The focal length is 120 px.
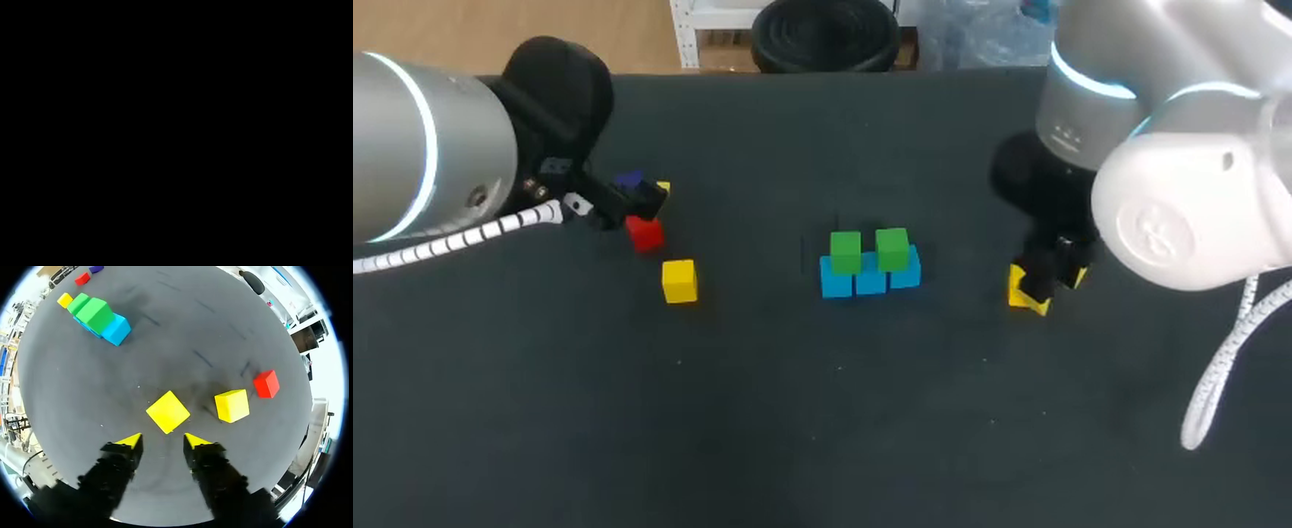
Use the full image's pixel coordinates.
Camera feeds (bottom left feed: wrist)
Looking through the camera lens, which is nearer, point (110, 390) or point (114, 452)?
point (114, 452)

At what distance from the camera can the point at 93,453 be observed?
132mm

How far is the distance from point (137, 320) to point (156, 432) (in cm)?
15.4

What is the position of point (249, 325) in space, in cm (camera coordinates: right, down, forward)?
(14.5, -11.9, 13.9)

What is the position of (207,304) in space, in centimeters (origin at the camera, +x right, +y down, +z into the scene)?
(6.5, -14.5, 13.8)

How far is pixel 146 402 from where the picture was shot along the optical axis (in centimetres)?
13.5

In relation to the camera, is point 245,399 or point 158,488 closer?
point 245,399

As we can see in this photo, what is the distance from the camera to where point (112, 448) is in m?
0.068

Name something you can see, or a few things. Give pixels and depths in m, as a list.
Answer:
- yellow cube (168, 411): 0.104 m
- table (180, 337): 0.136 m

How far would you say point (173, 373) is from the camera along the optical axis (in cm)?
13.5

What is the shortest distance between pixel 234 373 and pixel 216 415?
6.2 cm

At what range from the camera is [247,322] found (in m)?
0.139

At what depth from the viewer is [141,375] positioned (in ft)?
0.442

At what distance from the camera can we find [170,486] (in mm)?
134

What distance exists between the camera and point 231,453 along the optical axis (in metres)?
0.136

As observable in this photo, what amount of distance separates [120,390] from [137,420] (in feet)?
0.140

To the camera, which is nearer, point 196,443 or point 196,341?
point 196,443

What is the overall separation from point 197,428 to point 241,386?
0.279ft
